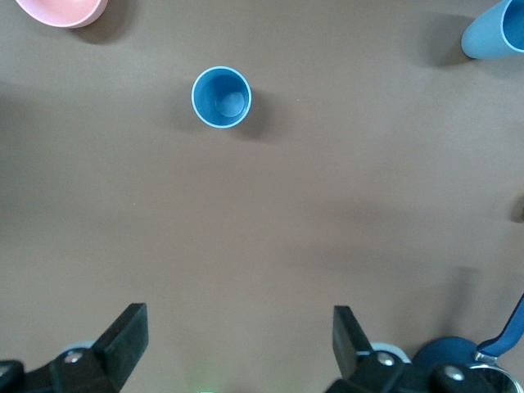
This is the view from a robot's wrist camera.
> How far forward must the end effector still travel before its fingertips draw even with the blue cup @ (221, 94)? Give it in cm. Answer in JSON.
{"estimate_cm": 37.4}
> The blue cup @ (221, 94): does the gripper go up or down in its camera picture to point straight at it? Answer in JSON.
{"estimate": "up"}
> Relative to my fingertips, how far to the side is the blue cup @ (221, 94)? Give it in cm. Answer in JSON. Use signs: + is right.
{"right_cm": -5.5}
